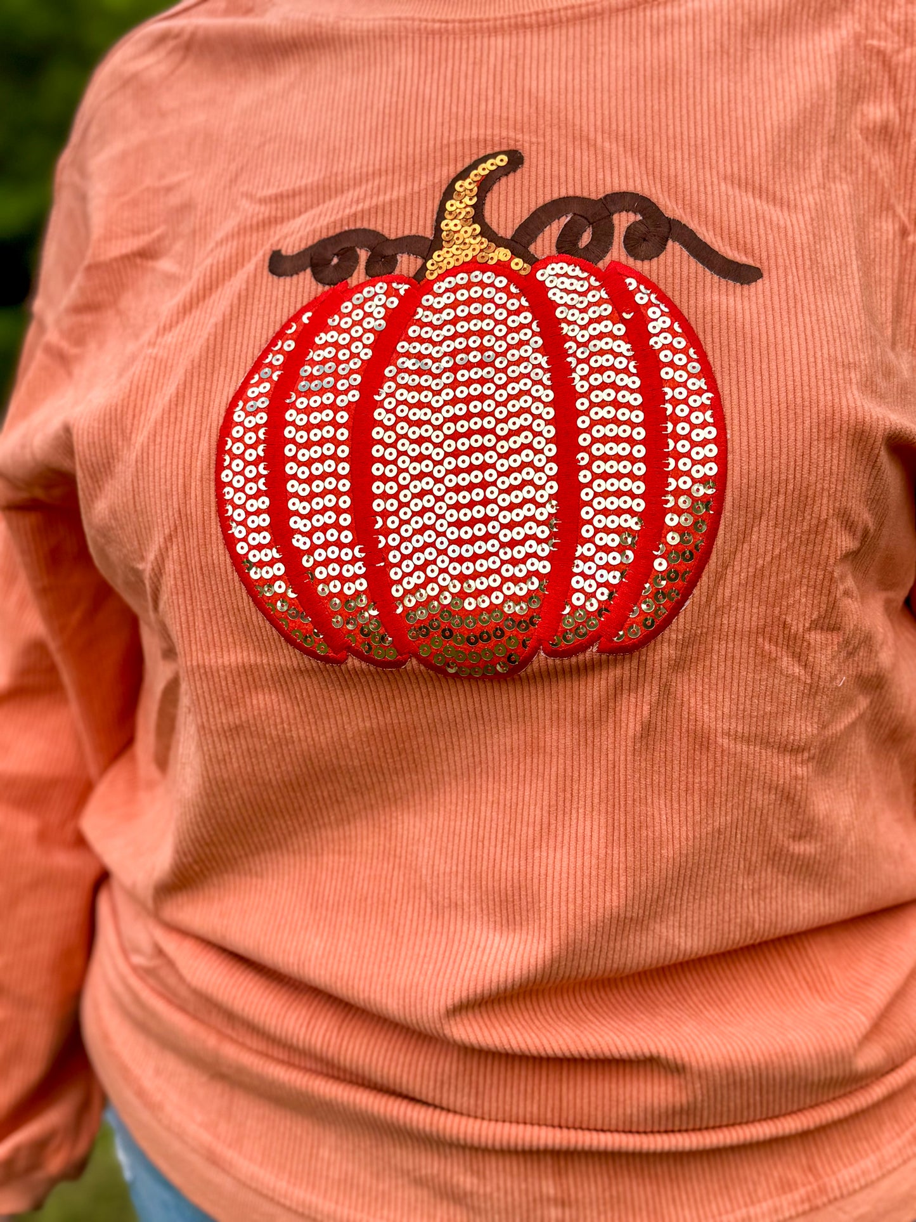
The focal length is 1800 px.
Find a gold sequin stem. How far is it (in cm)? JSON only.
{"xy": [468, 230], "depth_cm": 84.8}
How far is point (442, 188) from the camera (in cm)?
85.8
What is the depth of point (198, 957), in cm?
93.8
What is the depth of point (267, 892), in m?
0.916
